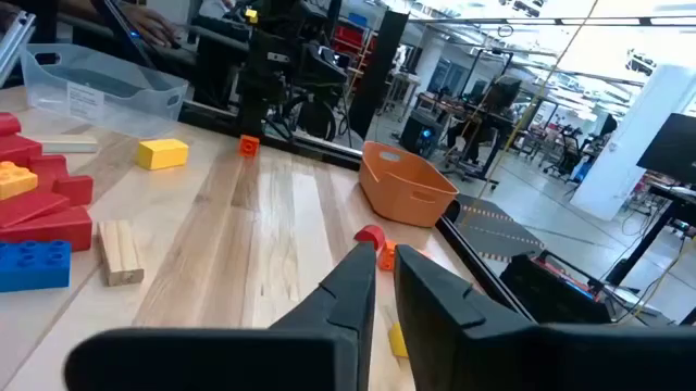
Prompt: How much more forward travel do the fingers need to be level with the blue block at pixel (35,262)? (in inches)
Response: Approximately 4.9 inches.

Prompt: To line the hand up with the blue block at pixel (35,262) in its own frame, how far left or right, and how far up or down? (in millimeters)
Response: Left by 240 millimeters, then down by 77 millimeters.

